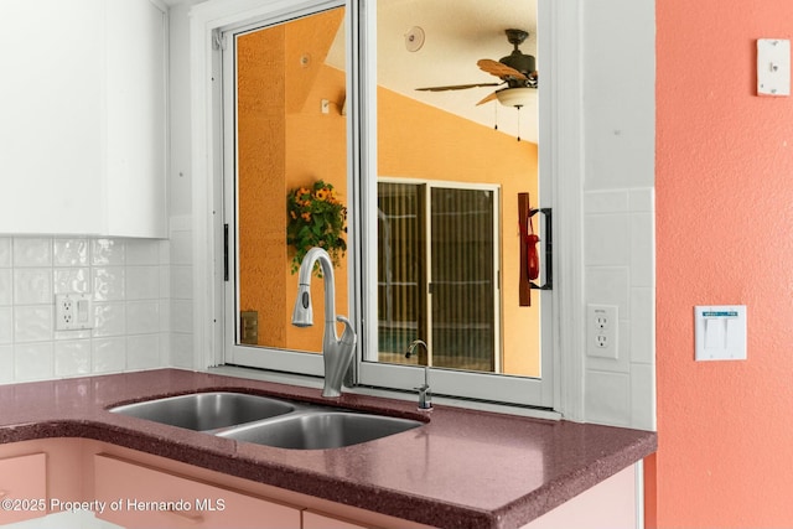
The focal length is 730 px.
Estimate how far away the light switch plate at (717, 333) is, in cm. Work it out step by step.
Endpoints: (720, 305), (720, 361)
True span ≈ 11.5 cm
Span in pixels = 361 − 305 = 56 px
Depth = focal length × true span ÷ span in pixels = 730 × 11.5 ÷ 56 = 149.9 cm
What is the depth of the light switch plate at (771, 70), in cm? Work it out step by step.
Endpoints: (773, 38), (773, 96)
True span ≈ 11.9 cm
Span in pixels = 96 − 38 = 58 px
Depth = focal length × true span ÷ span in pixels = 730 × 11.9 ÷ 58 = 149.8 cm
